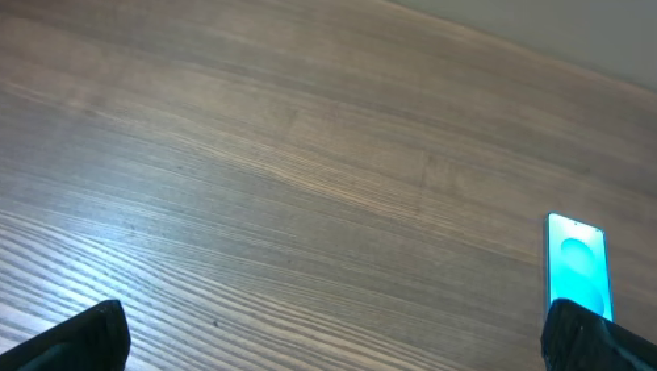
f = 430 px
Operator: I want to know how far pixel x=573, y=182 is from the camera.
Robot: Close to 20.6in.
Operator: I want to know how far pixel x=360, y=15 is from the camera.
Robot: Close to 24.7in.
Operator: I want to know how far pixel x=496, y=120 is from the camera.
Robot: Close to 21.9in.
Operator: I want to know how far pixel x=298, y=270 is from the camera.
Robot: Close to 15.7in.
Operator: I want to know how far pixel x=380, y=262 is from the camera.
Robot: Close to 16.5in.
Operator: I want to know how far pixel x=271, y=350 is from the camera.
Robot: Close to 14.1in.
